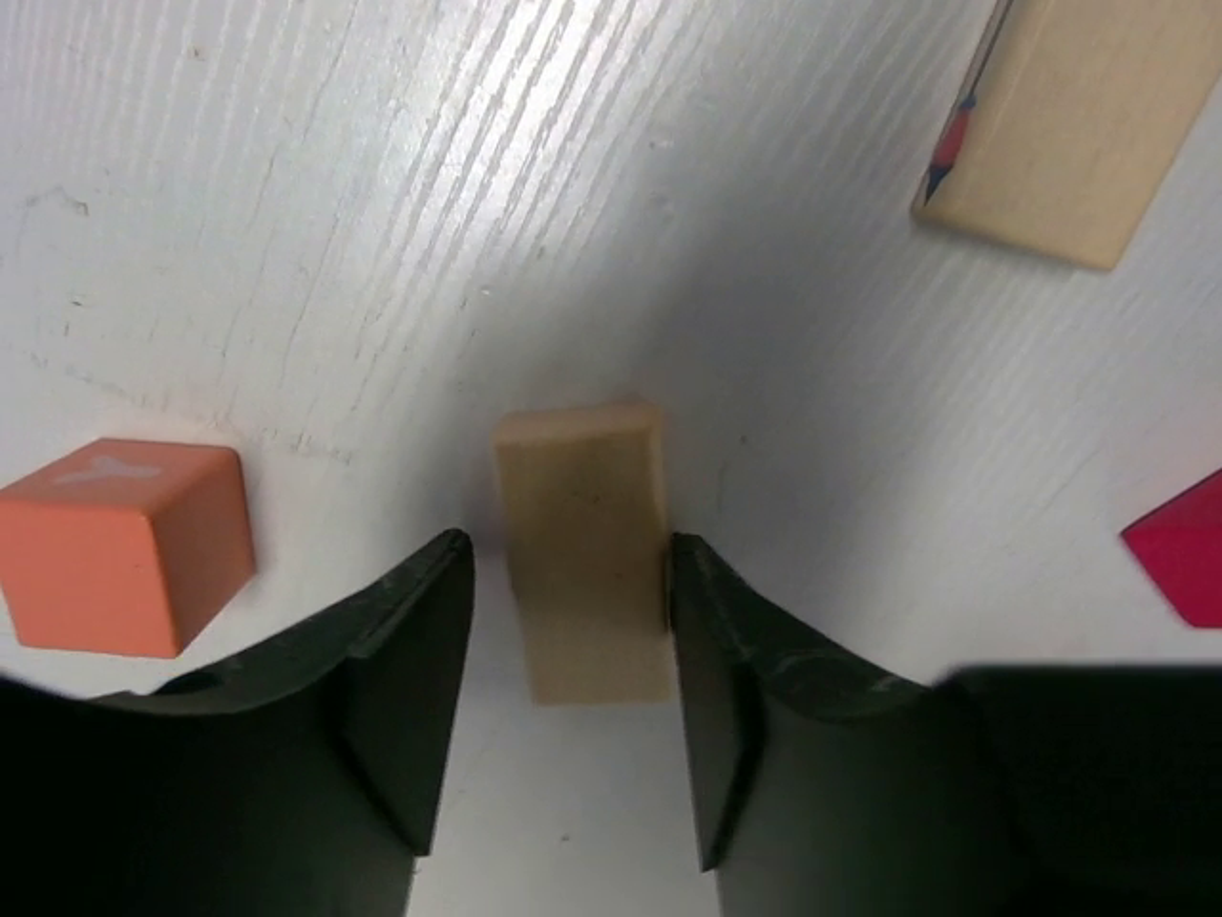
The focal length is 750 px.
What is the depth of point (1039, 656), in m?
0.157
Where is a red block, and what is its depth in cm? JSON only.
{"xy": [1184, 554], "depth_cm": 13.9}
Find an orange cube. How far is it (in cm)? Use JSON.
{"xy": [125, 545], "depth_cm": 12.3}
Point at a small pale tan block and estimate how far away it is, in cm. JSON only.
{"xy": [585, 554], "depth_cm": 13.7}
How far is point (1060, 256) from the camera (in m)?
0.114
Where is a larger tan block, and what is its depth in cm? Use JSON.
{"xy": [1070, 125], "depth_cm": 10.6}
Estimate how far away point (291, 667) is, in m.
0.080
